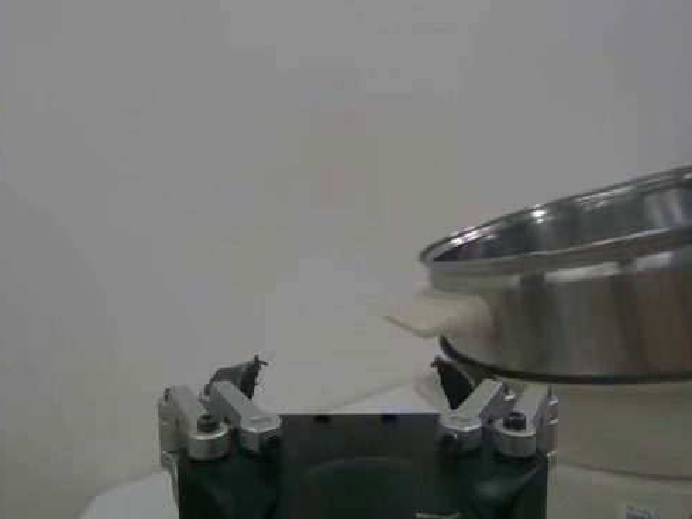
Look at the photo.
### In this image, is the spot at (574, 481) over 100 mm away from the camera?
yes

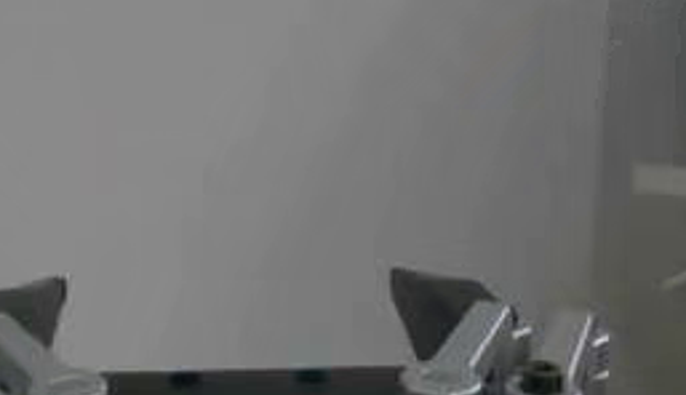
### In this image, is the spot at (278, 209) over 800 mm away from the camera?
no

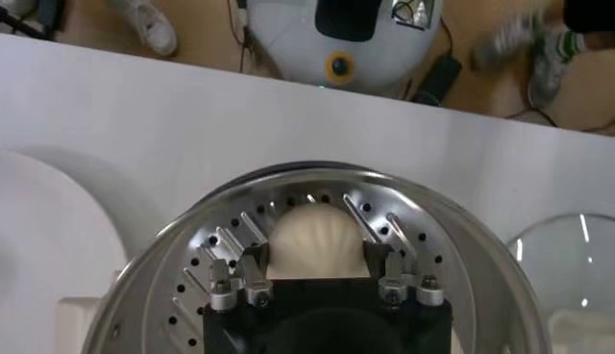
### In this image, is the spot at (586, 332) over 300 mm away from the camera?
yes

